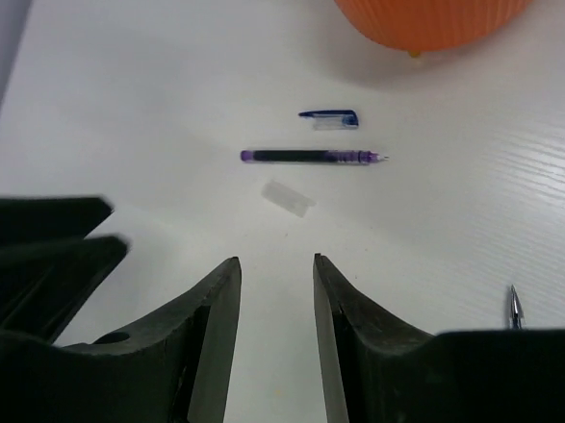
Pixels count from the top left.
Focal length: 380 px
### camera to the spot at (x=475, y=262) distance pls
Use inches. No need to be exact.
9 inches.

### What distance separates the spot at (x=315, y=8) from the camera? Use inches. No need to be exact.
12 inches.

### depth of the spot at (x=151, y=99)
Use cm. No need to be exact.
39 centimeters.

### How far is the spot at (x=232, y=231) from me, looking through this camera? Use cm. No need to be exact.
33 centimeters.

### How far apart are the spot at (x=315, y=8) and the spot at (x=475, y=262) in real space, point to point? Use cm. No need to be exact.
24 centimeters.

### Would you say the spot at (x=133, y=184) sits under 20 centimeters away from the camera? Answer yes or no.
No.

